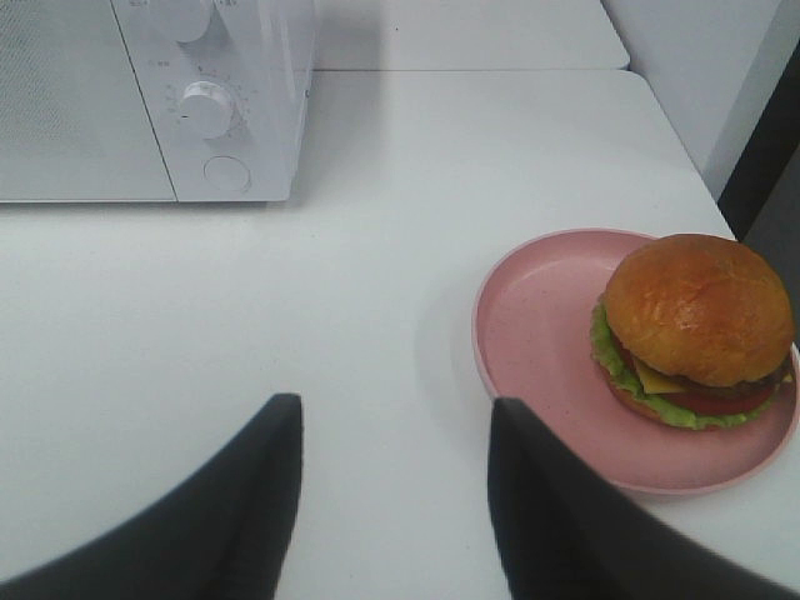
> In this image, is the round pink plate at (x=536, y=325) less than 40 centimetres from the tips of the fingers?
Yes
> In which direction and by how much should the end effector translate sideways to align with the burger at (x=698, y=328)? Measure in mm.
Right 162 millimetres
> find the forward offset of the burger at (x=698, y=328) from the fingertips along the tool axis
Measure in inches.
7.8 inches
